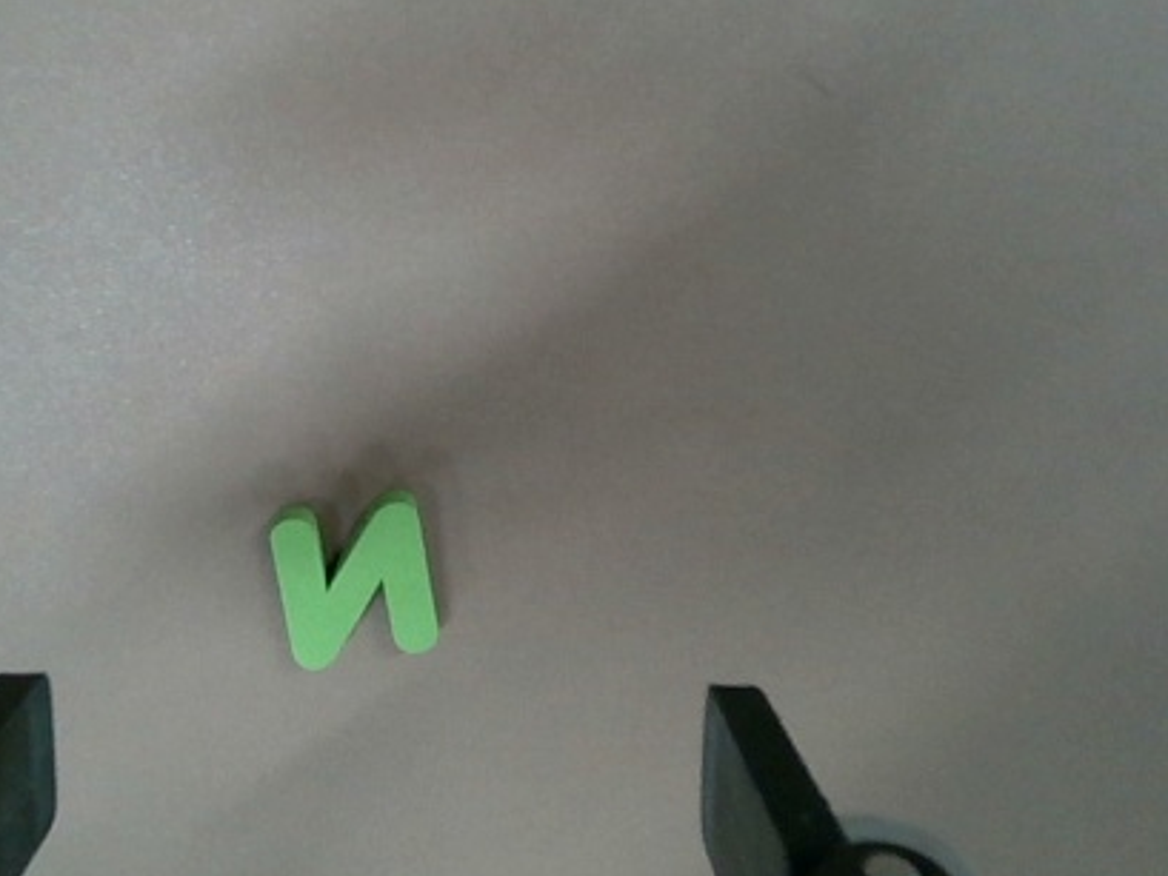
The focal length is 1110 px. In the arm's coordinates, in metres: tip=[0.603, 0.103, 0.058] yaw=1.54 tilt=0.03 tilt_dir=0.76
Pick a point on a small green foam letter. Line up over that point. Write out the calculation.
Small green foam letter: pixel (386, 557)
Where the gripper would land: (390, 600)
Error right in the image ≈ 0.000 m
Error up in the image ≈ 0.009 m
Image right, in the arm's axes = (cos(yaw), sin(yaw)) = (cos(1.54), sin(1.54)) = (0.031, 1.000)
Image up, in the arm's axes = (-sin(yaw), cos(yaw)) = (-1.000, 0.031)
Move = error right * image right + error up * image up = 0.000 * (0.031, 1.000) + 0.009 * (-1.000, 0.031) = (-0.009, 0.000) m
New position = tip + move = (0.603, 0.103) + (-0.009, 0.000) = (0.594, 0.103) m
Length of the move = sqrt((-0.009)^2 + 0.000^2) = 0.009 m
Lined up before the move (within 0.02 m)? 0.009 < 0.02, so yes
